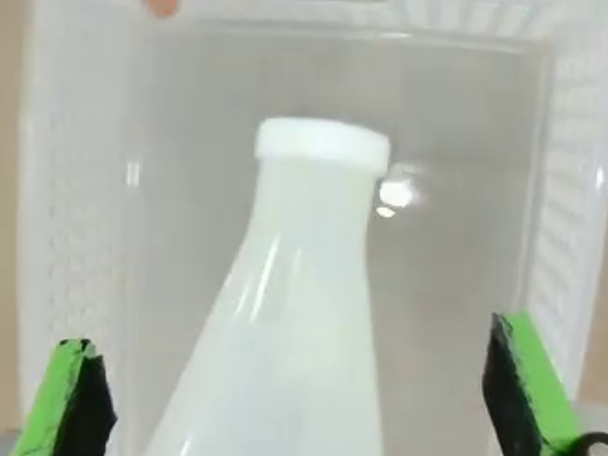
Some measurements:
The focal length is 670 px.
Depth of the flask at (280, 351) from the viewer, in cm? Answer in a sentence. In camera coordinates, the flask at (280, 351) has a depth of 24.0 cm.
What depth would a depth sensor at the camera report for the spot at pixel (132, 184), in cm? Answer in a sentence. From where the picture was taken, the spot at pixel (132, 184) is about 31.2 cm away.
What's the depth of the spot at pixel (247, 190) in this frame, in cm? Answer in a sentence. Seen from the camera, the spot at pixel (247, 190) lies at a depth of 30.4 cm.
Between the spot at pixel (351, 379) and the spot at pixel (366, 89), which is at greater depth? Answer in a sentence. In this photo, of the spot at pixel (351, 379) and the spot at pixel (366, 89), the more distant one is the spot at pixel (366, 89).
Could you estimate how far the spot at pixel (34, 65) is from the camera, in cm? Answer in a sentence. From where the picture was taken, the spot at pixel (34, 65) is about 23.8 cm away.
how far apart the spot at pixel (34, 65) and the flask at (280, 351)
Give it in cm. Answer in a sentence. The direct distance between the spot at pixel (34, 65) and the flask at (280, 351) works out to 14.2 cm.
